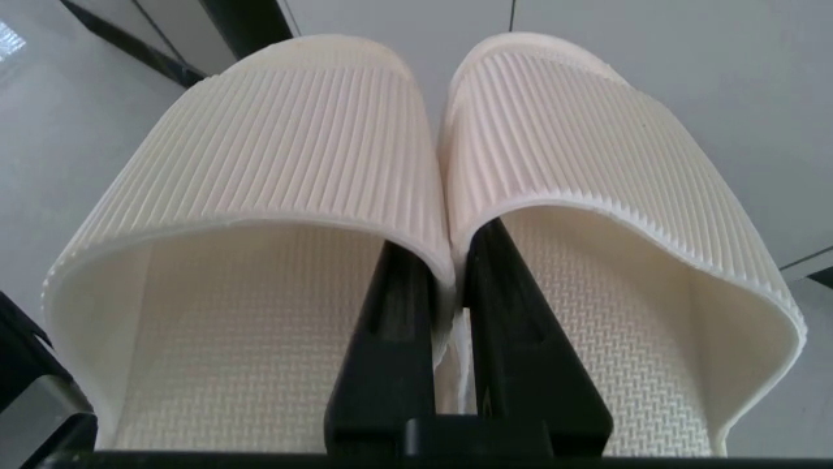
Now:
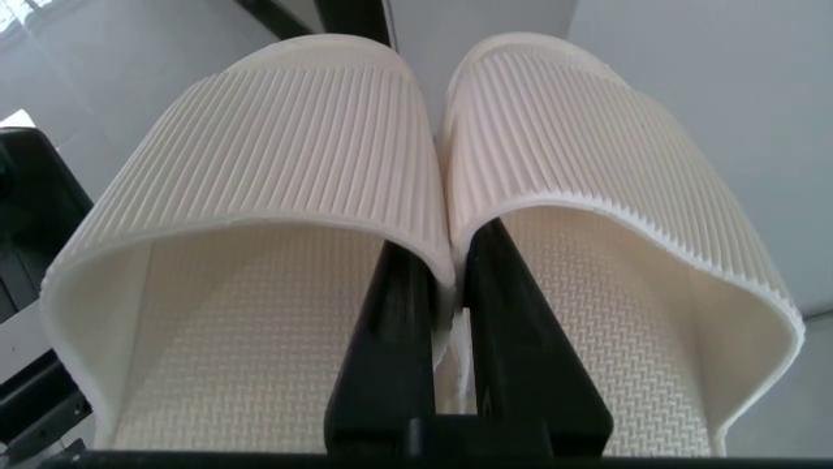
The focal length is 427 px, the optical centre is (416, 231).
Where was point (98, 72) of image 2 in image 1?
[29, 169]
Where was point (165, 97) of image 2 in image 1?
[106, 182]
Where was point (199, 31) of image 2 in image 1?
[129, 110]
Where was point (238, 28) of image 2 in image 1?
[169, 99]
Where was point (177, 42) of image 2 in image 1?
[108, 124]
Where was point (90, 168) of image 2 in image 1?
[38, 270]
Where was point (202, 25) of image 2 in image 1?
[131, 103]
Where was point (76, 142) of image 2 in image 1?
[17, 246]
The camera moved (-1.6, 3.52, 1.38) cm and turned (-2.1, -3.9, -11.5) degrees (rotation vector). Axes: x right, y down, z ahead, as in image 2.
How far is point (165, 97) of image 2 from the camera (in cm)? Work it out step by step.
Match in image 1: (106, 182)
Lens distortion: small
Without the rotation = (106, 182) rotated by (2.1, 3.9, 11.5) degrees = (163, 113)
Shift in y = 113 - 97 = 16 px
Pixels from centre = 113 - 231 = -118 px
Depth = (focal length × move down - pixels from centre × move ahead) / shift = (427 × 3.52 - (-118) × 1.38) / 16 = (1503.04 - (-162.84)) / 16 = 1665.88 / 16 = 104.1 cm
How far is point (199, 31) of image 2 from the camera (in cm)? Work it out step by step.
Match in image 1: (129, 110)
Lens distortion: small
Without the rotation = (129, 110) rotated by (2.1, 3.9, 11.5) degrees = (196, 47)
Shift in y = 47 - 31 = 16 px
Pixels from centre = 47 - 231 = -184 px
Depth = (focal length × move down - pixels from centre × move ahead) / shift = (427 × 3.52 - (-184) × 1.38) / 16 = (1503.04 - (-253.92)) / 16 = 1756.96 / 16 = 109.8 cm
